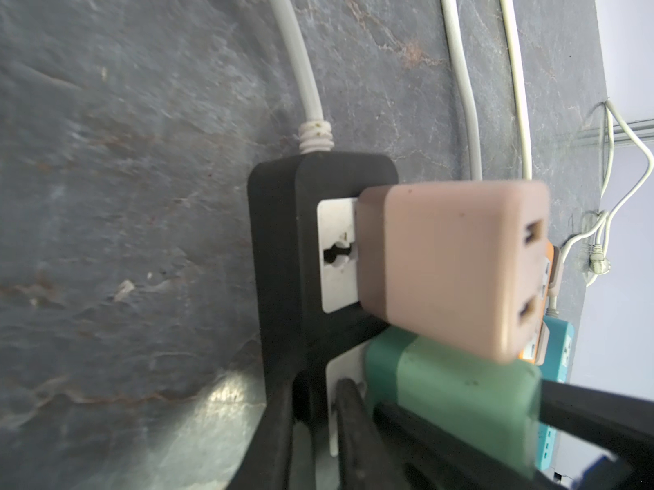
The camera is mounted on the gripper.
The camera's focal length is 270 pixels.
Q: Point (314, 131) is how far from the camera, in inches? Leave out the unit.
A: 4.0
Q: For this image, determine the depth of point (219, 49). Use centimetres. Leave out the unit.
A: 8.9
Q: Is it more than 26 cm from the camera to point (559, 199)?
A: yes
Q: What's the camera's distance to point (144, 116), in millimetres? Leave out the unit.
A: 77
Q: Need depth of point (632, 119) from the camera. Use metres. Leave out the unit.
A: 0.662
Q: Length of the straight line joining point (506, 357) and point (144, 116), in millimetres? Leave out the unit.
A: 113
